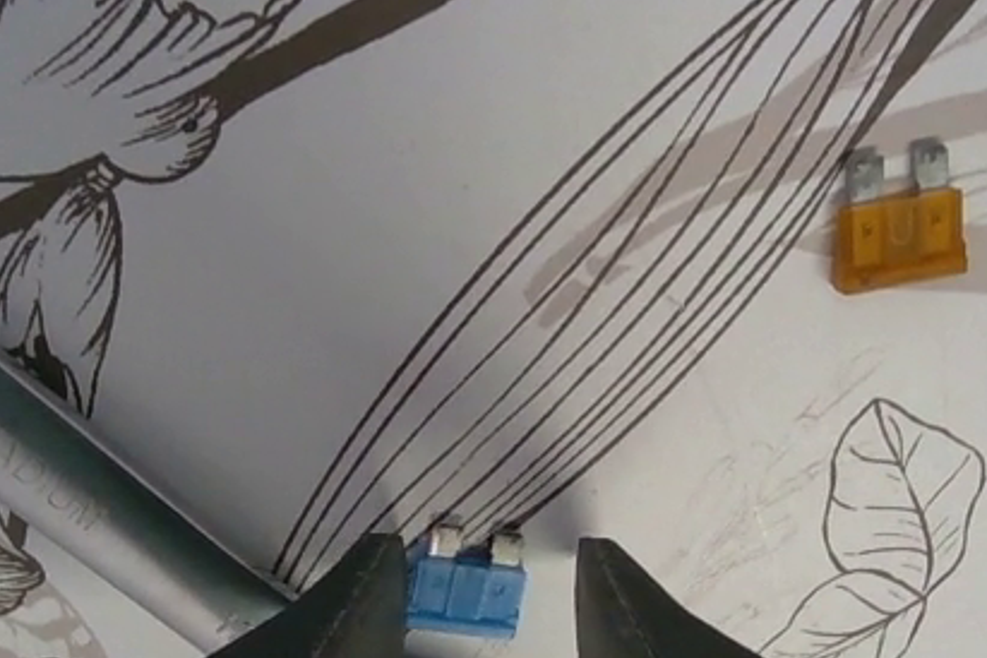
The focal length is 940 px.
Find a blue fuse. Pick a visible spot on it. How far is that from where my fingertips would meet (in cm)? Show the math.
Where the fingertips would meet: pixel (456, 553), depth ≈ 15.0 cm
Blue fuse: pixel (464, 591), depth ≈ 15.3 cm
Ahead = object depth - fingertip depth = 15.3 - 15.0 = 0.3 cm
Right of the fingertips ≈ 0.1 cm
Down from the fingertips ≈ 0.7 cm
Straight-line distance = sqrt(ahead^2 + right^2 + down^2) = sqrt(0.3^2 + 0.1^2 + 0.7^2) = 0.8 cm
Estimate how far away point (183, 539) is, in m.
0.142
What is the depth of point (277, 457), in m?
0.143
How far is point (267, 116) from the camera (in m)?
0.121
